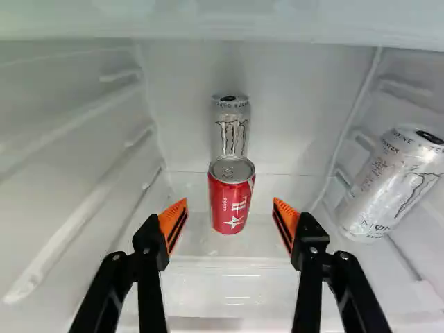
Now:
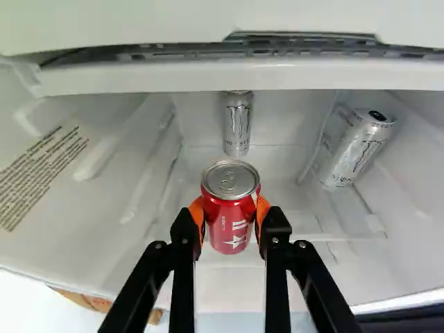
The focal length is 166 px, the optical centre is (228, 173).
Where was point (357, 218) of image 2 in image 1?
[398, 283]
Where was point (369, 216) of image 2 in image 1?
[417, 284]
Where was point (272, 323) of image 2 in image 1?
on the gripper
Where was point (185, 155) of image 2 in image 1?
[166, 182]
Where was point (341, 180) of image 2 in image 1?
[377, 228]
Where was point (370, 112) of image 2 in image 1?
[418, 133]
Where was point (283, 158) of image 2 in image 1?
[286, 190]
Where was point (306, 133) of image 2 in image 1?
[314, 161]
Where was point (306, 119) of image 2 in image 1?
[315, 144]
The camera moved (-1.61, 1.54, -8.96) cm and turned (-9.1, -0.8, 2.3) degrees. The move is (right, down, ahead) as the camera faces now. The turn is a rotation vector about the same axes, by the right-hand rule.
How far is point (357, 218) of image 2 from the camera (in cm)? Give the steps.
Match in image 1: (398, 283)
Lens distortion: too large to triangulate
Estimated depth ≈ 31.2 cm
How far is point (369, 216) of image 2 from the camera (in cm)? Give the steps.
Match in image 1: (417, 284)
Lens distortion: too large to triangulate
Estimated depth ≈ 28.8 cm
